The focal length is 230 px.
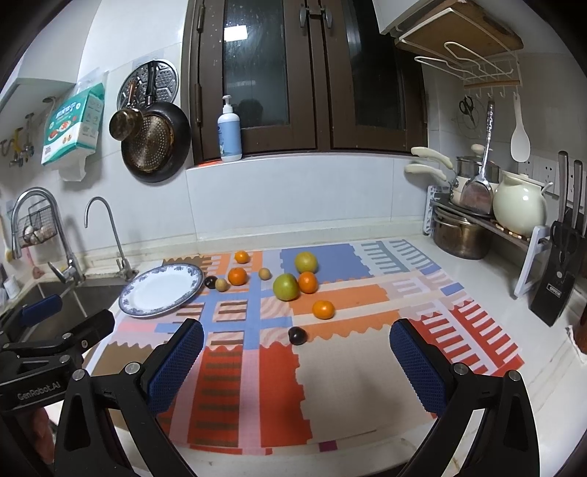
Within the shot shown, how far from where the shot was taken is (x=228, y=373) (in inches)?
10.29

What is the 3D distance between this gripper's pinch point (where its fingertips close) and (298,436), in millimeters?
166

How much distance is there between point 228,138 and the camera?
51.2cm

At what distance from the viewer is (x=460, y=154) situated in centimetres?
55.7

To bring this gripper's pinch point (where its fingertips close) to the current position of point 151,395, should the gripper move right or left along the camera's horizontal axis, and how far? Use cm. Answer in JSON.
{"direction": "left", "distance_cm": 5.2}

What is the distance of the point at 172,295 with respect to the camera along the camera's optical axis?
42.3 centimetres

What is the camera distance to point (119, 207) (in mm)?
528

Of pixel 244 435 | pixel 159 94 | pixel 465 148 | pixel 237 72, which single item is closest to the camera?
pixel 244 435

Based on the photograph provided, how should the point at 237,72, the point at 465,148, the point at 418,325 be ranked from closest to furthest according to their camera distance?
the point at 418,325
the point at 237,72
the point at 465,148

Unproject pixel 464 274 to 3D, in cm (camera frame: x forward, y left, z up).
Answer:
(43.1, -40.0, -5.3)

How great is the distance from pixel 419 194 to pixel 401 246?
0.20 metres

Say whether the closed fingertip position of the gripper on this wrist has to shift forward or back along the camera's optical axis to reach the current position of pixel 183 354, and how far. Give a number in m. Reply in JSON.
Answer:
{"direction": "back", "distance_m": 0.047}

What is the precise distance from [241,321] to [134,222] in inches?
19.59

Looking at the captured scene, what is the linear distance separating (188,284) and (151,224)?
26.9 cm

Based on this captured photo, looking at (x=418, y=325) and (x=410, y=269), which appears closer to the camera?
(x=418, y=325)

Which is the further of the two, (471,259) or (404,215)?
(404,215)

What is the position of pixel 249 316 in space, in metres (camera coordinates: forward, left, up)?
(0.371, 0.081, -0.110)

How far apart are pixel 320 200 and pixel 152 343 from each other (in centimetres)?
52.6

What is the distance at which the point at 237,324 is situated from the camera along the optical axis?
1.151ft

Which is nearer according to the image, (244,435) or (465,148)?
(244,435)

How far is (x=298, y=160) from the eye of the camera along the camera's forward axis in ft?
1.82

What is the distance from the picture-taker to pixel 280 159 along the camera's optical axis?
546mm

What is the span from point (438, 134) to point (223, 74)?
0.69 meters

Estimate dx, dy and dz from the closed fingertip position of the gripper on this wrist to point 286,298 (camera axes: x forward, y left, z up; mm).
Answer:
(268, 20, -46)

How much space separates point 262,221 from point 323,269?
0.23 metres

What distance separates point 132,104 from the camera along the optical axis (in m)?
0.39

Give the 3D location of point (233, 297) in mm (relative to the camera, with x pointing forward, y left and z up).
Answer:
(421, 123, -88)
